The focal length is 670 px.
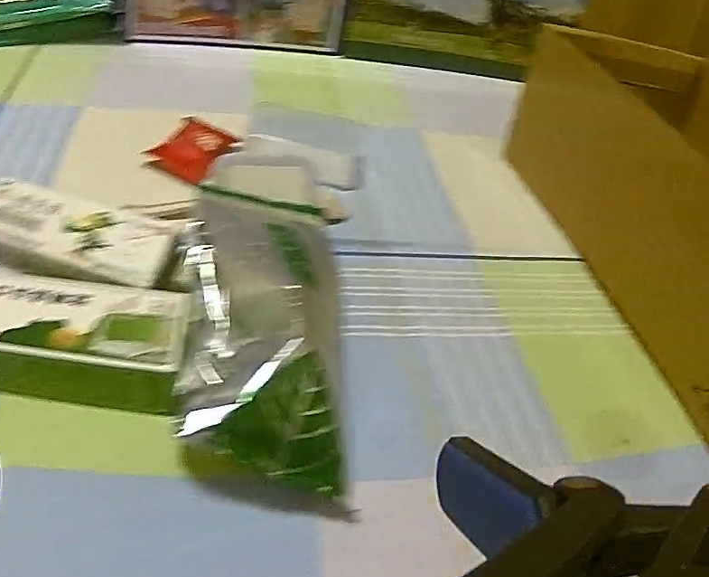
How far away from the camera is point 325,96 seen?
60.2cm

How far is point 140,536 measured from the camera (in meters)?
0.255

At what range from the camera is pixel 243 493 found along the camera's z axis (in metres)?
0.284

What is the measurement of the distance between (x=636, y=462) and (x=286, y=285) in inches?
8.67

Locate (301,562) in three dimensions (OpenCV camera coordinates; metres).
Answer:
(-0.019, 0.114, 0.265)

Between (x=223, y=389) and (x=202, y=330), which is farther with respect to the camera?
(x=202, y=330)

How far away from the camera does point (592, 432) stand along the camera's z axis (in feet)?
1.185

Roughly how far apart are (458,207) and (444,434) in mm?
220

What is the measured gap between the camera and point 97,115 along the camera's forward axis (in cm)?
49.8

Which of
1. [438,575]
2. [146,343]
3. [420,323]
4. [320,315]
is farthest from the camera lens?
[420,323]

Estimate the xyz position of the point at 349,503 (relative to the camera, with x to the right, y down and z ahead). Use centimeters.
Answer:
(0.0, 9.6, 29.4)

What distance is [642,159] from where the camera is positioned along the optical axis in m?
0.418

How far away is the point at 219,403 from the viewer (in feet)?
0.912

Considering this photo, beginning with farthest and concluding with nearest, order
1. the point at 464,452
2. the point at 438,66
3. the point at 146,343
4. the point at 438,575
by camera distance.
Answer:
1. the point at 438,66
2. the point at 146,343
3. the point at 438,575
4. the point at 464,452

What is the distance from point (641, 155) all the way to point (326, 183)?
22.7 centimetres

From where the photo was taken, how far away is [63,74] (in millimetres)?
540

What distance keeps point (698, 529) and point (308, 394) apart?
221mm

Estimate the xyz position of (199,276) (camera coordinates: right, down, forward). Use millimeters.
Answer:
(-79, -6, 339)

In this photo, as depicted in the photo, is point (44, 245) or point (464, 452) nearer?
point (464, 452)

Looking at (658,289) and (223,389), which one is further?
(658,289)

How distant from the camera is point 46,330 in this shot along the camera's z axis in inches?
11.33

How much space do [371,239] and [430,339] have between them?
9.4 cm

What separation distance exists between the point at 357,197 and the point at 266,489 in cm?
25.3
